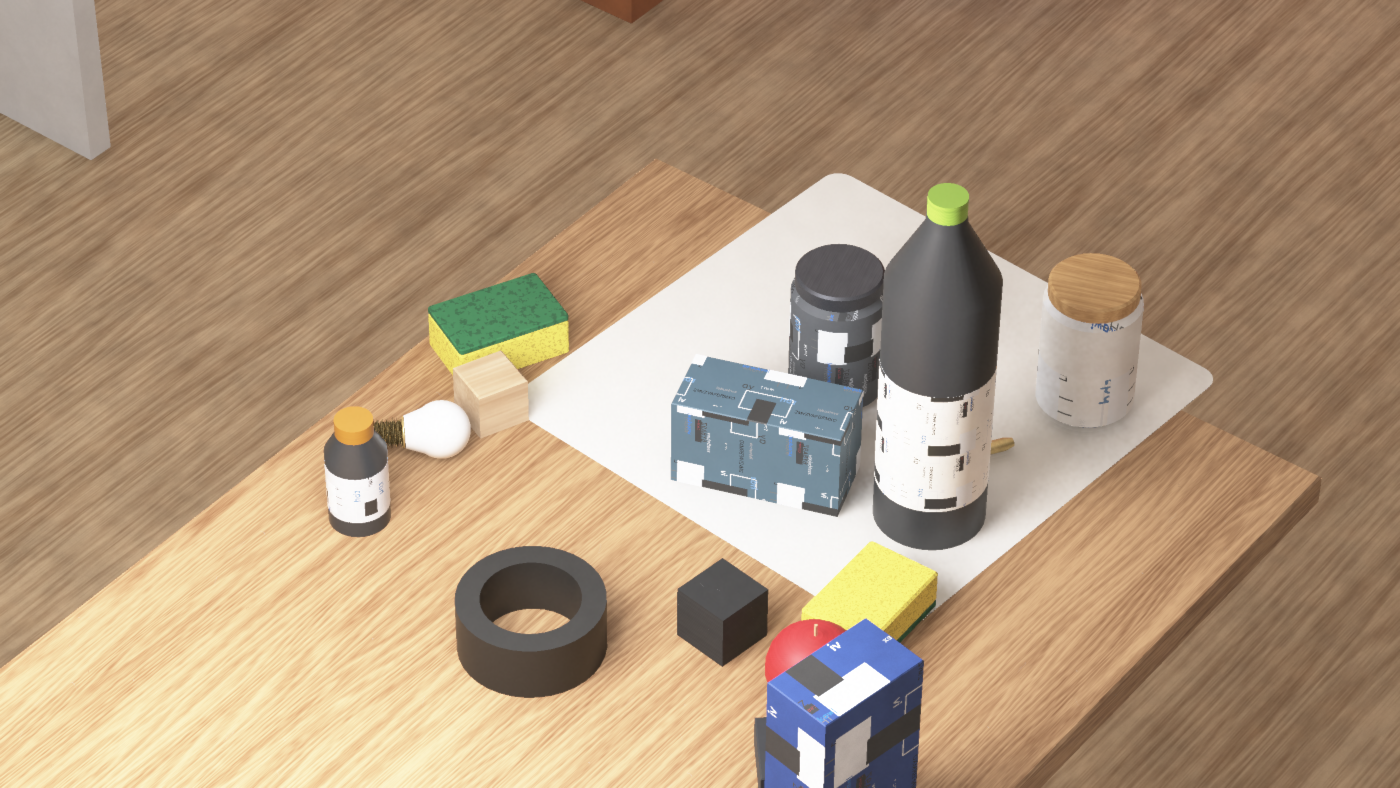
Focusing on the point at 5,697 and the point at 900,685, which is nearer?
the point at 900,685

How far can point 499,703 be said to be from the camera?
2.915 metres

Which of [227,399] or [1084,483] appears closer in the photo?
[1084,483]

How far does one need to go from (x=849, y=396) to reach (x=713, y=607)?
229mm

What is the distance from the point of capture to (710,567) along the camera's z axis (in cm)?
295.7

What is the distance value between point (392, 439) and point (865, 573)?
0.400 m

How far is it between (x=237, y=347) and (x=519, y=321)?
1.277 m

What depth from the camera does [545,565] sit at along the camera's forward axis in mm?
2959

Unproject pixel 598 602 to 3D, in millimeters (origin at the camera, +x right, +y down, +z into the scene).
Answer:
(-75, 154, 2927)

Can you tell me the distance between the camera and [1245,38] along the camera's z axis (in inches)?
191.39

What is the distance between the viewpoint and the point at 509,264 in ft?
14.827

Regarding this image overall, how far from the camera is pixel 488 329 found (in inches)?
124.99

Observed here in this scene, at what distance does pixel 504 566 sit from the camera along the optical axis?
2956 millimetres

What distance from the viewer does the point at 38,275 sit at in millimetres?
4498

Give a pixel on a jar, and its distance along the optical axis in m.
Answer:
(837,317), 3.092 m

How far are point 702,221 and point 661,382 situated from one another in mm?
211

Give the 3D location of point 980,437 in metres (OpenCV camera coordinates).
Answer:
(0.211, 0.033, 2.986)

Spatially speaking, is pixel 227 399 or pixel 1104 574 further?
pixel 227 399

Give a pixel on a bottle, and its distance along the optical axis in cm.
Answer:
(937, 380), 292.9 cm
